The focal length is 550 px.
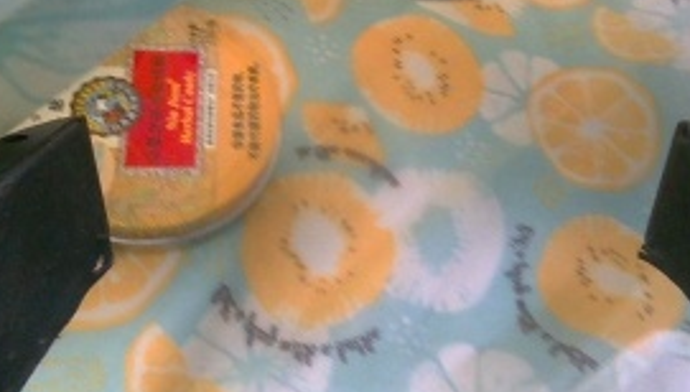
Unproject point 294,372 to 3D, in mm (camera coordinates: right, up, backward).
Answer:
(-14, -48, -150)

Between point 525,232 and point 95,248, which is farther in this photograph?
point 525,232

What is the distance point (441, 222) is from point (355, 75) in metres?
0.06

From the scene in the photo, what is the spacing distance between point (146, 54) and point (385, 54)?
82mm

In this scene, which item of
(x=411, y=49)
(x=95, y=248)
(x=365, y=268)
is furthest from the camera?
(x=411, y=49)

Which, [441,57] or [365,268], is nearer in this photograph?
[365,268]

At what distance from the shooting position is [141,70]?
0.490 ft

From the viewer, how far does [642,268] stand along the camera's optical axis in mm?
177

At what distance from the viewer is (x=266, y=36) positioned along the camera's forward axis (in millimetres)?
188

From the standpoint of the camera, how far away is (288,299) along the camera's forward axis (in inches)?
6.19

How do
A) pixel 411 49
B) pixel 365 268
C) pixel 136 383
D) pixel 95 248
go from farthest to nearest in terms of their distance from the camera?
pixel 411 49
pixel 365 268
pixel 136 383
pixel 95 248

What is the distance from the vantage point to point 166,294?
15.2 cm

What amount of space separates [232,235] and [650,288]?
5.15 inches

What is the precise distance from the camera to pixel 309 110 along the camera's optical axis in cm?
18.1

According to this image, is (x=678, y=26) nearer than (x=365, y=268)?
No

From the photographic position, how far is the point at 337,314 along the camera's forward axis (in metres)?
0.16

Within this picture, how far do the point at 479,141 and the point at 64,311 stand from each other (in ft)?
0.47

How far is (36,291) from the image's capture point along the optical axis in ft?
0.24

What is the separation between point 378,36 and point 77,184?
138 mm

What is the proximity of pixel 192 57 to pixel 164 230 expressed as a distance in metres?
0.05

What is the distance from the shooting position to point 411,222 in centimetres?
17.2

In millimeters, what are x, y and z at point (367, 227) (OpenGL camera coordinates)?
(7, -10, -169)

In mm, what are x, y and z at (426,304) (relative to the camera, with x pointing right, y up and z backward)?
(24, -32, -164)
